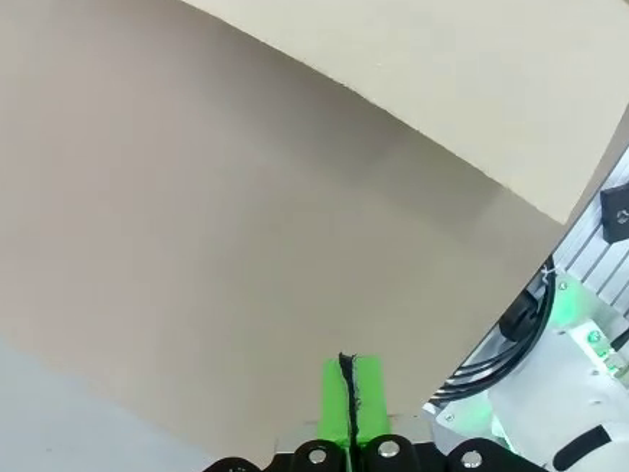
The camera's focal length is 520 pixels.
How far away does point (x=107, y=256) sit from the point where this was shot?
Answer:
0.39 meters
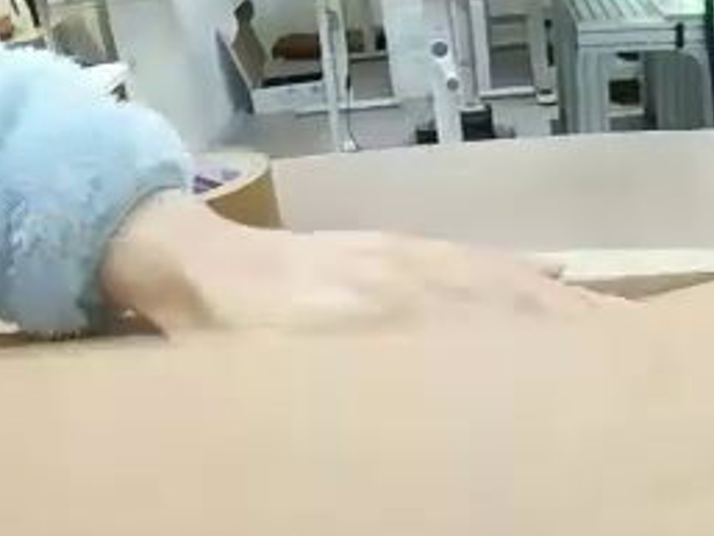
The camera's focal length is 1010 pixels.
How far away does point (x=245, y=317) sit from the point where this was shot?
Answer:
0.32 meters
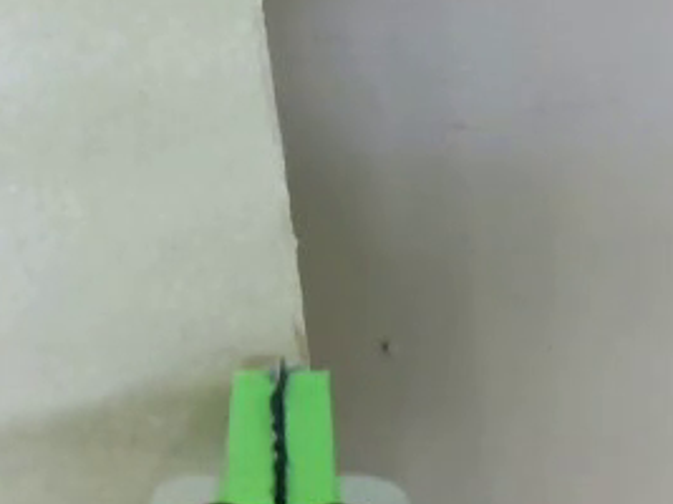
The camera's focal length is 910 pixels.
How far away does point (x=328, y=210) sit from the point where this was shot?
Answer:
0.22 meters
